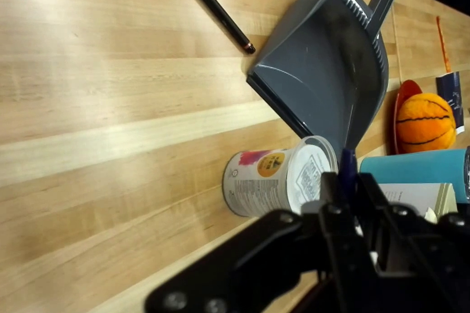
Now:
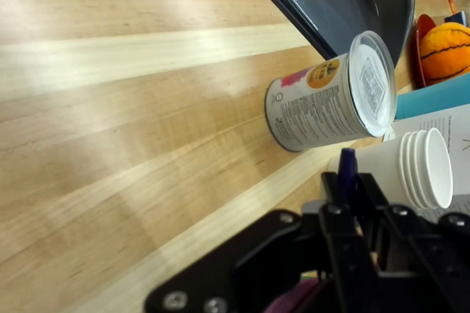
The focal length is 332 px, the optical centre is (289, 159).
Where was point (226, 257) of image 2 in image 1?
on the gripper
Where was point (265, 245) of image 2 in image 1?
on the gripper
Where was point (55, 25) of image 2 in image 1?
[44, 125]
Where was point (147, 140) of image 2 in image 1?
[106, 213]
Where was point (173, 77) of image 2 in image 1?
[140, 159]
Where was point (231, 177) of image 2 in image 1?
[179, 241]
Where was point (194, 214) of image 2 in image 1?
[139, 274]
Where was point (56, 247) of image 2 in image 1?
[14, 303]
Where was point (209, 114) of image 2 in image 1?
[168, 188]
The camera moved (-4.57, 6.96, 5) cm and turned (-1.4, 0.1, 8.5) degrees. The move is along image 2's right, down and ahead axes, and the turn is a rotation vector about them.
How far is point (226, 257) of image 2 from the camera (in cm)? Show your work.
Match in image 1: it moves with the camera, so can't triangulate
Depth by eye ~ 9.7 cm
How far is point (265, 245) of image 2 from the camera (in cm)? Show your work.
Match in image 1: it moves with the camera, so can't triangulate
Depth by eye ~ 10.3 cm
